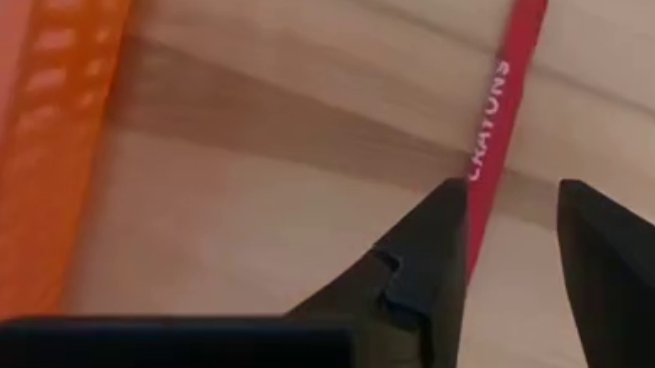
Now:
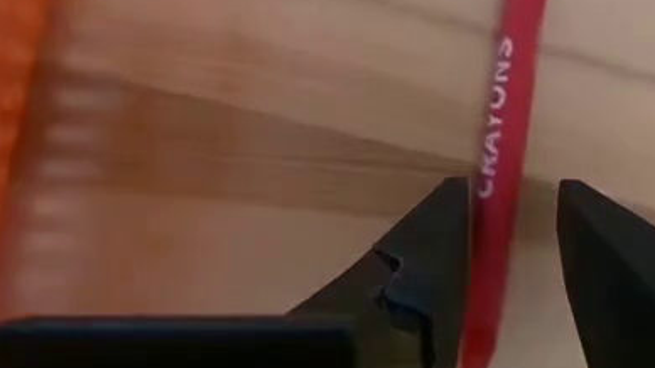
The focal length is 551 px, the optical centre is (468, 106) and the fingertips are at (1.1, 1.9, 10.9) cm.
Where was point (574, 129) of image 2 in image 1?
[553, 135]
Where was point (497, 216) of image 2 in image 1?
[481, 197]
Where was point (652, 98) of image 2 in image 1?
[618, 117]
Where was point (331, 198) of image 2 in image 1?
[352, 166]
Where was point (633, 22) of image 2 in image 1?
[611, 54]
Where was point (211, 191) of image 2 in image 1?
[259, 151]
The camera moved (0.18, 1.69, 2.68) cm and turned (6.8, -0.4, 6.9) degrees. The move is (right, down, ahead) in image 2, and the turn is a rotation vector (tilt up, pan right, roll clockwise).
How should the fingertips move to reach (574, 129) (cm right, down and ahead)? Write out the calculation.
Match in image 1: (553, 135)
Lens distortion: small
With the camera's turn undone = (553, 135) rotated by (-6.8, 0.4, -6.9) degrees = (565, 190)
Shift in y = 190 - 129 = 61 px
Pixels from centre = 190 - 106 = 84 px
Depth = (focal length * move down - pixels from centre * move ahead) / shift = (551 * 1.69 - 84 * 2.68) / 61 = (931.19 - 225.12) / 61 = 706.07 / 61 = 11.6 cm
Right of the camera = (x - centre x) * depth / focal length = (574 - 468) * 11.6 / 551 = 2.2 cm
Down from the camera = (y - centre y) * depth / focal length = (129 - 106) * 11.6 / 551 = 0.5 cm
Offset = (right, down, depth) - fingertips = (2.2, 0.5, 11.6) - (1.1, 1.9, 10.9) = (1.1, -1.4, 0.7) cm
Would the fingertips close on that exact spot? maybe
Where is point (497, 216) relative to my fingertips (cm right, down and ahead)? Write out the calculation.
Match in image 1: (481, 197)
Lens distortion: small
With the camera's turn undone = (481, 197) rotated by (-6.8, 0.4, -6.9) degrees = (500, 263)
Shift in y = 263 - 216 = 47 px
Pixels from centre = 263 - 106 = 157 px
Depth = (focal length * move down - pixels from centre * move ahead) / shift = (551 * 1.69 - 157 * 2.68) / 47 = (931.19 - 420.76) / 47 = 510.43 / 47 = 10.9 cm
Right of the camera = (x - centre x) * depth / focal length = (497 - 468) * 10.9 / 551 = 0.6 cm
Down from the camera = (y - centre y) * depth / focal length = (216 - 106) * 10.9 / 551 = 2.2 cm
Offset = (right, down, depth) - fingertips = (0.6, 2.2, 10.9) - (1.1, 1.9, 10.9) = (-0.5, 0.3, 0.0) cm
Would the fingertips close on that exact spot? yes
